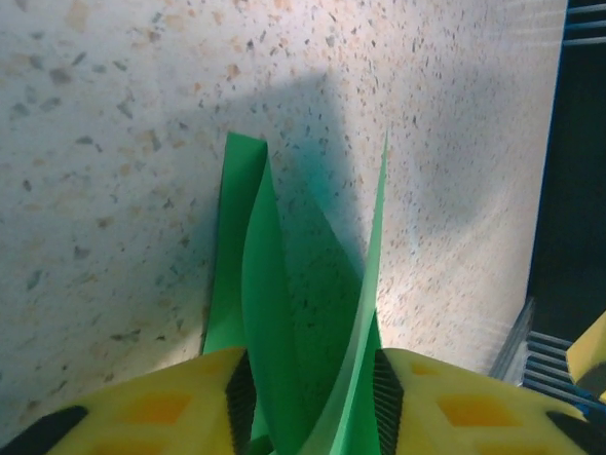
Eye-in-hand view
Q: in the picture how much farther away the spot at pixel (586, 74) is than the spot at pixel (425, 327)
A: Approx. 25.3 centimetres.
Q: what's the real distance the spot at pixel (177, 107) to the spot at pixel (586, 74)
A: Approx. 59.3 centimetres.
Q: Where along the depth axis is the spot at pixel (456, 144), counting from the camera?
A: Approx. 23.3 centimetres.
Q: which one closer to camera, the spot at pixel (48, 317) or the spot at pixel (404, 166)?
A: The spot at pixel (48, 317).
